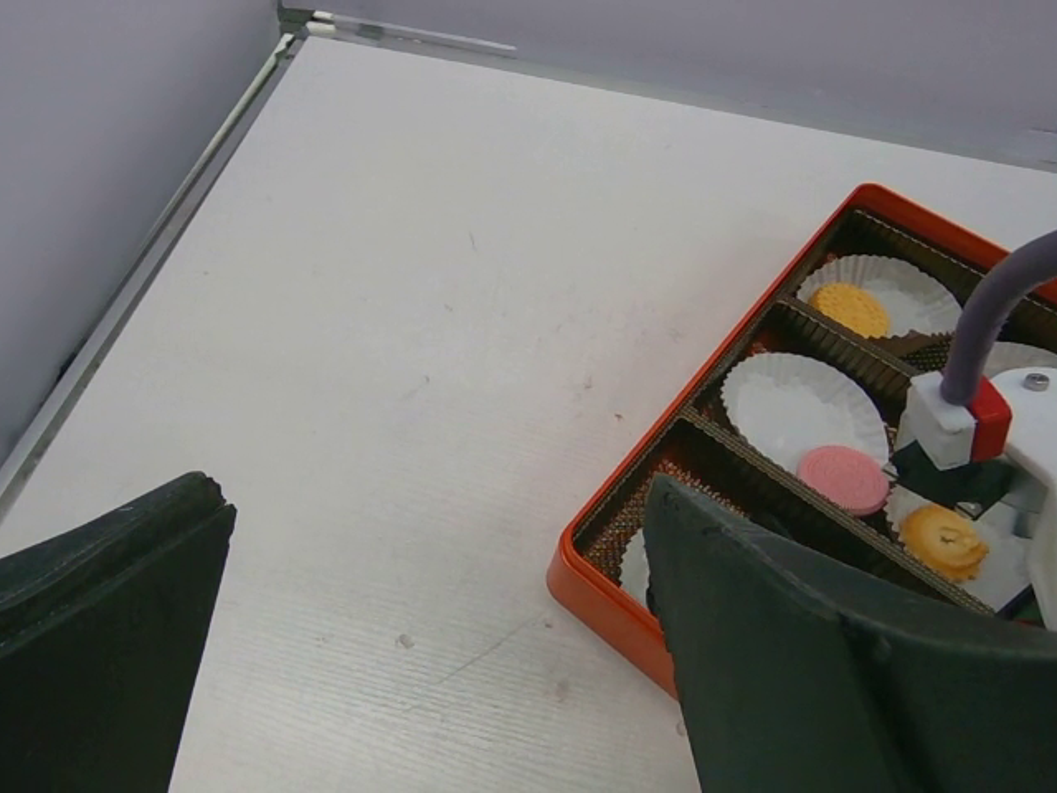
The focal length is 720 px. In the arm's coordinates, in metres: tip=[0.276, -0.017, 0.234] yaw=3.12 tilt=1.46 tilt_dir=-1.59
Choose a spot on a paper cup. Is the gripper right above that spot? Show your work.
Paper cup: at (801, 397)
Spot straight below the gripper: (429, 697)
Gap right in the picture ≈ 0.210 m
Gap up in the picture ≈ 0.163 m
Picture right, in the arm's axes = (cos(yaw), sin(yaw)) = (cos(3.12), sin(3.12)) = (-1.000, 0.022)
Picture up, in the arm's axes = (-sin(yaw), cos(yaw)) = (-0.022, -1.000)
Move = gap right × picture right + gap up × picture up = 0.210 × (-1.000, 0.022) + 0.163 × (-0.022, -1.000) = (-0.214, -0.158) m
Goal = tip + move = (0.276, -0.017) + (-0.214, -0.158) = (0.062, -0.175) m
Length of the move = √((-0.214)² + (-0.158)²) = 0.266 m
Lined up (within 0.02 m)? 0.266 ≥ 0.02, so no
